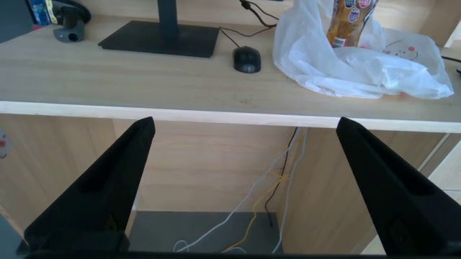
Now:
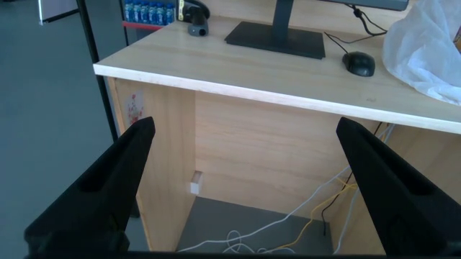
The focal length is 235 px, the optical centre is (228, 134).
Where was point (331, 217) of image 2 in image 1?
[276, 207]
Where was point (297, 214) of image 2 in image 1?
[240, 210]
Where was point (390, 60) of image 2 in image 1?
[277, 53]
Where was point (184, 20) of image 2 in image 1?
[58, 23]
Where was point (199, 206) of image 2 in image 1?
[141, 220]
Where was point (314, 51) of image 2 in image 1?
[202, 49]
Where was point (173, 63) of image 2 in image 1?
[15, 81]
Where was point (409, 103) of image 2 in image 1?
[287, 100]
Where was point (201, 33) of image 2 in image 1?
[72, 38]
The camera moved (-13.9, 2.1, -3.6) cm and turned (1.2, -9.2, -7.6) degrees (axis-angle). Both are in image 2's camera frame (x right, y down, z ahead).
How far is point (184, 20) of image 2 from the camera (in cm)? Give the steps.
Same point in image 1: (58, 23)
Lens distortion: small
Without the rotation = (58, 23) rotated by (-1.2, 9.2, 7.6) degrees = (125, 21)
Parallax in x = 125 - 184 = -59 px
Pixels from centre = 125 - 228 = -103 px
Depth = (focal length * move right - pixels from centre * move ahead) / parallax = (235 * (-13.9) - (-103) * (-3.6)) / (-59) = (-3266.5 - 370.8) / (-59) = -3637.3 / (-59) = 61.6 cm
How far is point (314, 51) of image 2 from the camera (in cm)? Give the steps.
Same point in image 1: (202, 49)
Lens distortion: small
Without the rotation = (202, 49) rotated by (-1.2, 9.2, 7.6) degrees = (251, 54)
Parallax in x = 251 - 314 = -63 px
Pixels from centre = 251 - 228 = 23 px
Depth = (focal length * move right - pixels from centre * move ahead) / parallax = (235 * (-13.9) - 23 * (-3.6)) / (-63) = (-3266.5 - (-82.8)) / (-63) = -3183.7 / (-63) = 50.5 cm
